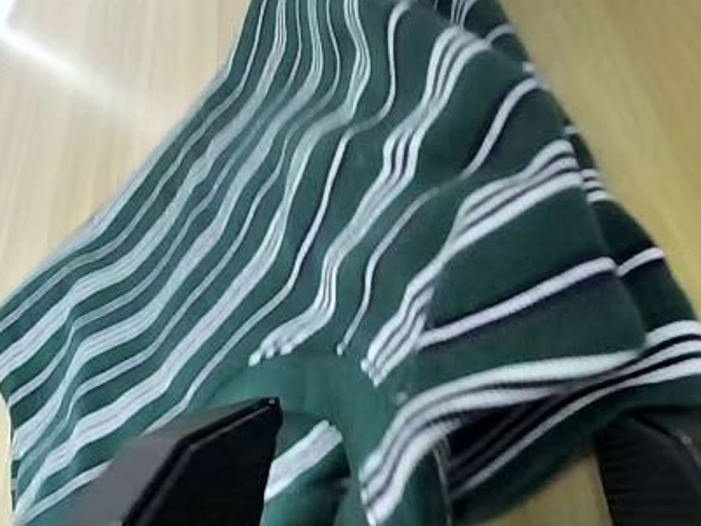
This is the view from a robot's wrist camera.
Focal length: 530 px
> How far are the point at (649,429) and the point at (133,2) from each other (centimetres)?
43.3 centimetres
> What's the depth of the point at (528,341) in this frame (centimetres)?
7.6 centimetres
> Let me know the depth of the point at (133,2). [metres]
0.409 metres
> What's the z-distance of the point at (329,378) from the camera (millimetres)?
126 millimetres
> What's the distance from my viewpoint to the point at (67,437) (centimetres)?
22.2 centimetres
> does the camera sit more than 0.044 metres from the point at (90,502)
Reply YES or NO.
YES
